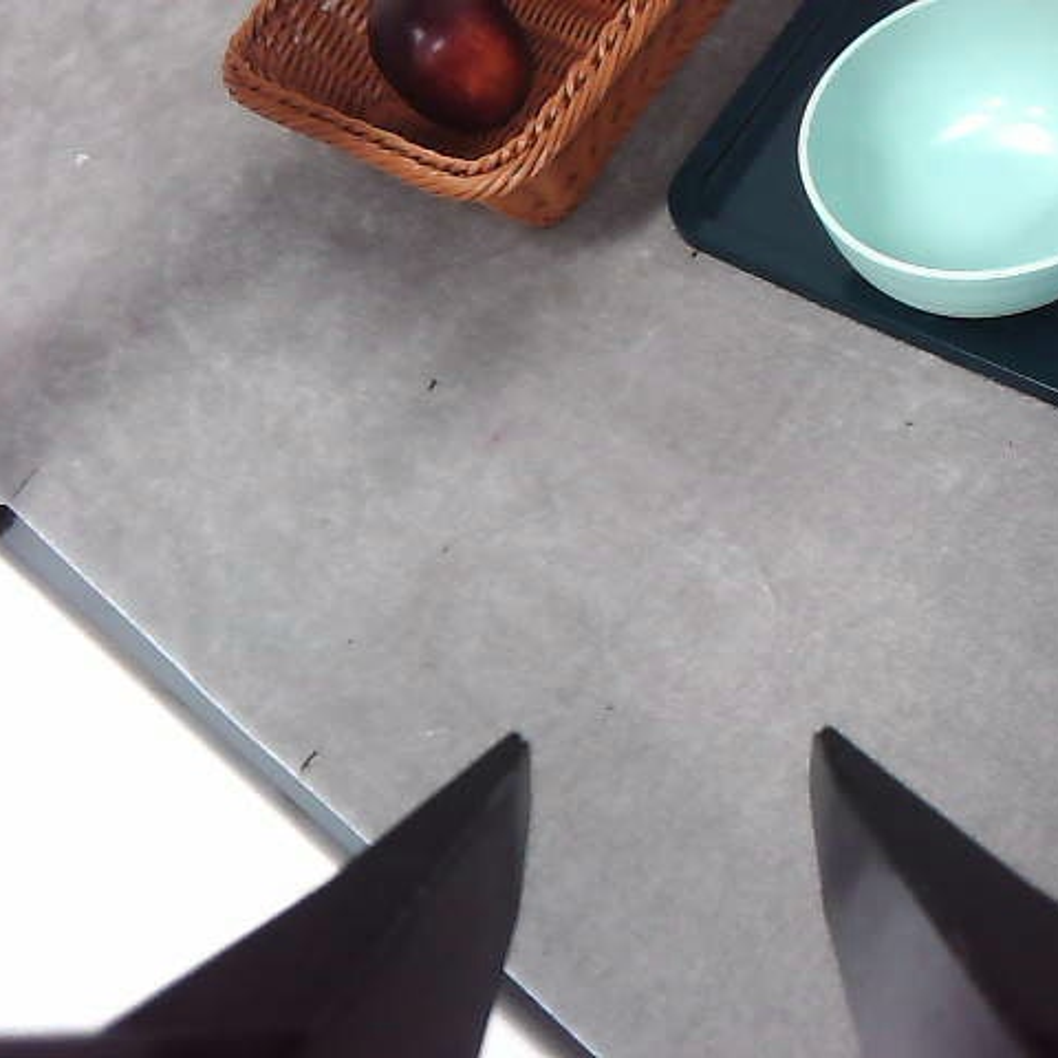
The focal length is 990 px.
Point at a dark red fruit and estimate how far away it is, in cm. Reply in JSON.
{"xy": [455, 54], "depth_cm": 41.3}
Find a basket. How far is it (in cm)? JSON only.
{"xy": [563, 133], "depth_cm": 36.8}
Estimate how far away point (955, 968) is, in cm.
7.6
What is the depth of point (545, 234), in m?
0.432
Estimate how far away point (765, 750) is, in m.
0.320
